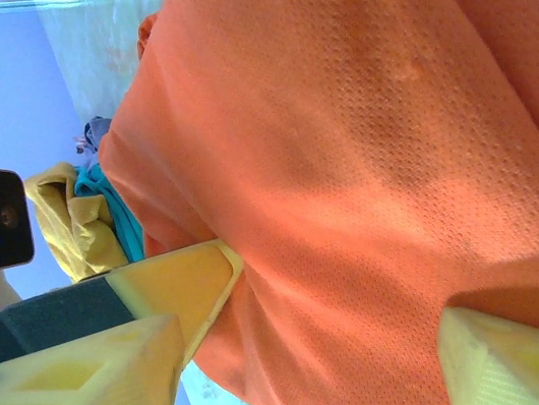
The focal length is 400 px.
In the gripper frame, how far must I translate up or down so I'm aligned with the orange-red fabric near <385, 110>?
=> Up: 2.0 in.
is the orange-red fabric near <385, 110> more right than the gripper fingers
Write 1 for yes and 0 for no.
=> 1
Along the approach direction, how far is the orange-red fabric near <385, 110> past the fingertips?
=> Roughly 0.3 in.
